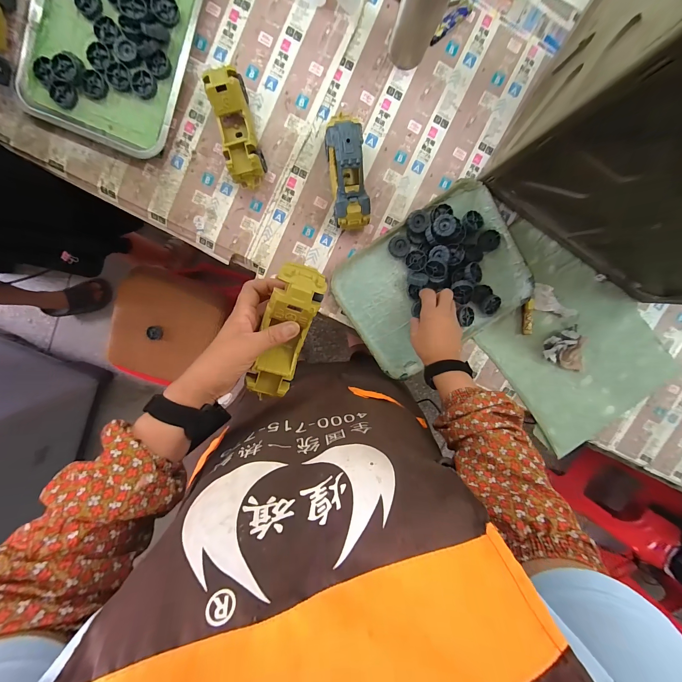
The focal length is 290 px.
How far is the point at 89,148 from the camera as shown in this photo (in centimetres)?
52.2

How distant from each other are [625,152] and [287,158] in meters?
0.48

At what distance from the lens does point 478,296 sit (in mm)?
568

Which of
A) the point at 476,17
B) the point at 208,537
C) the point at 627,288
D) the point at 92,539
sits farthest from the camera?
the point at 627,288

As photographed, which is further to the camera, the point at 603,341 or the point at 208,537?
the point at 603,341

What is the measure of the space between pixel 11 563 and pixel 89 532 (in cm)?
4.8

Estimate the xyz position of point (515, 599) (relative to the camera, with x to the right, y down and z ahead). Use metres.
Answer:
(0.097, 0.143, 0.161)

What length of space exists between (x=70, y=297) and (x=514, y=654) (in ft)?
5.42

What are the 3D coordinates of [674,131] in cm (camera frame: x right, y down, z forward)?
(33.1, -20.8, 28.9)

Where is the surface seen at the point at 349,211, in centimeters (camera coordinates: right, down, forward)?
(1.5, -21.7, 48.7)

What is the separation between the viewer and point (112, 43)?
0.49 metres

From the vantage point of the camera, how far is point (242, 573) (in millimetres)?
175

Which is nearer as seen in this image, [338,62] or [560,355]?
[338,62]

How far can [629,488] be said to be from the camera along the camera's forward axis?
4.203 ft

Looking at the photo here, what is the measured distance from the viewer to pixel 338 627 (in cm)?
14.7

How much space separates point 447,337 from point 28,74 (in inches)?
33.17

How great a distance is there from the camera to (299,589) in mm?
170

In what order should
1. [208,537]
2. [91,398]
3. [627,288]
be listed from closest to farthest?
[208,537]
[627,288]
[91,398]

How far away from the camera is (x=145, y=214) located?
0.54 metres

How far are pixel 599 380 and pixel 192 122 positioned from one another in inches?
37.15

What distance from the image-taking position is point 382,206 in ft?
1.78

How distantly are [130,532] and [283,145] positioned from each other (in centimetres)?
59.3

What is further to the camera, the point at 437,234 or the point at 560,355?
the point at 560,355
